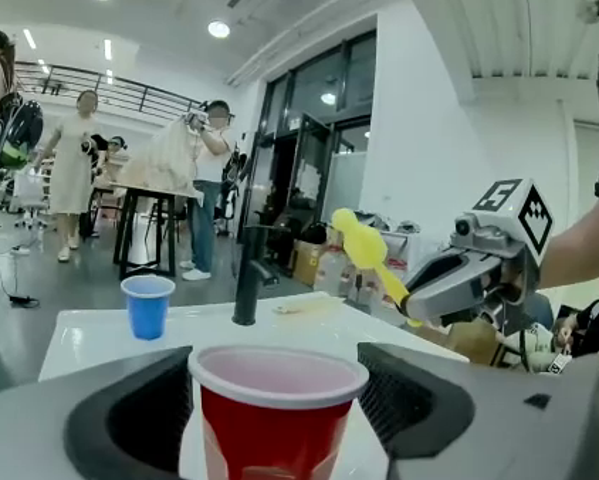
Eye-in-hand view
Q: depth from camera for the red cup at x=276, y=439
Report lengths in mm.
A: About 45 millimetres.
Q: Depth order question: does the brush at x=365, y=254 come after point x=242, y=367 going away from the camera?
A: Yes.
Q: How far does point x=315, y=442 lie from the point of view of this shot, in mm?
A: The depth is 48 millimetres.
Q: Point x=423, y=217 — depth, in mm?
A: Around 2287 millimetres.
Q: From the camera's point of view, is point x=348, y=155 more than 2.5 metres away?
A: Yes.
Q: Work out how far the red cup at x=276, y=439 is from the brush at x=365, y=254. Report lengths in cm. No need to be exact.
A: ~15 centimetres
